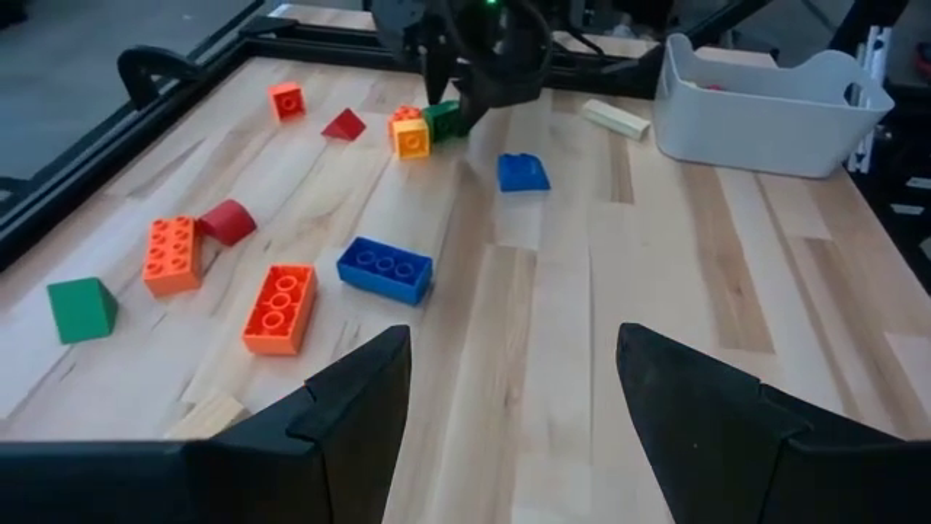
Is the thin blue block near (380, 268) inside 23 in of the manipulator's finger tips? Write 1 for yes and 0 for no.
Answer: 1
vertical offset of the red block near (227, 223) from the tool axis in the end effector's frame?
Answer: down by 1.7 in
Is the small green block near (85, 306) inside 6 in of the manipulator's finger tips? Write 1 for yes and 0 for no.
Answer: 0
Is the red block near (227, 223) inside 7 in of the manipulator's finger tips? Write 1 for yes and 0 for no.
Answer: 0
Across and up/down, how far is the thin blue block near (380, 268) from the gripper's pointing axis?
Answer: left by 3.0 in; down by 2.5 in
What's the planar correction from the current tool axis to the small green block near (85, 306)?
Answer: left by 10.7 in; down by 3.1 in
